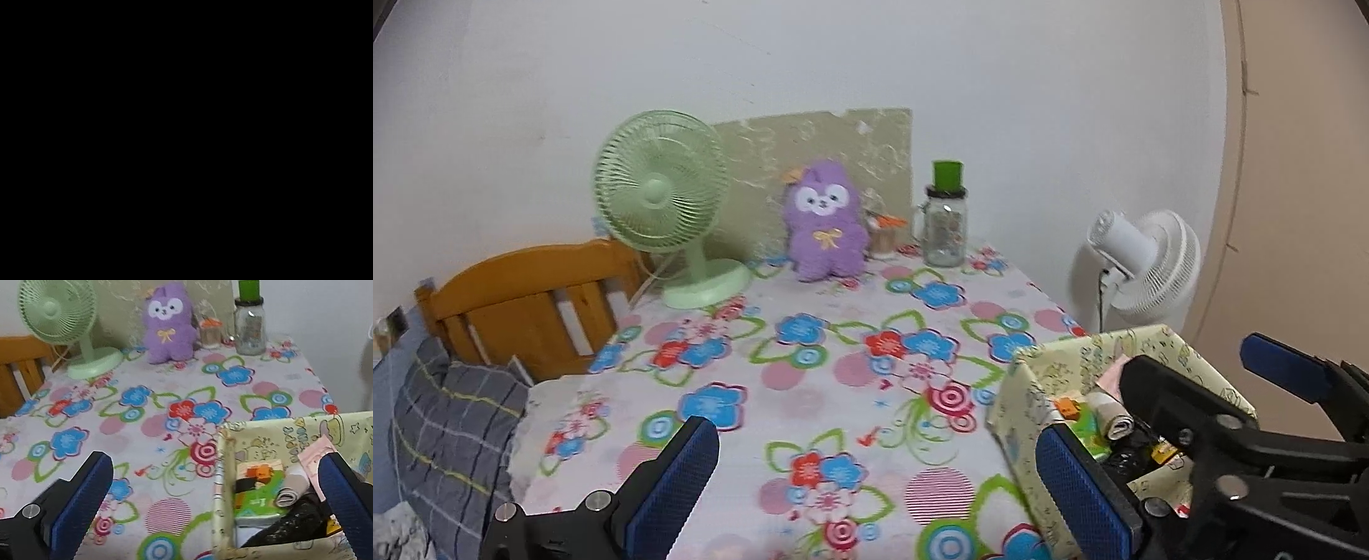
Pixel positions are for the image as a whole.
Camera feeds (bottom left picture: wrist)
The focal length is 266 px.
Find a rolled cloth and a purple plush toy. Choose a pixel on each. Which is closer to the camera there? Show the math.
Rolled cloth: at (291, 495), depth: about 21.2 cm
Purple plush toy: at (168, 328), depth: about 64.0 cm
Comparison: 21.2 < 64.0
Answer: rolled cloth
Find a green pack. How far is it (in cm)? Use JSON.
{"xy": [256, 506], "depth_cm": 24.0}
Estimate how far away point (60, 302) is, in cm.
49.5
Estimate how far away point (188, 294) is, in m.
0.720
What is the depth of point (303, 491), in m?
0.221
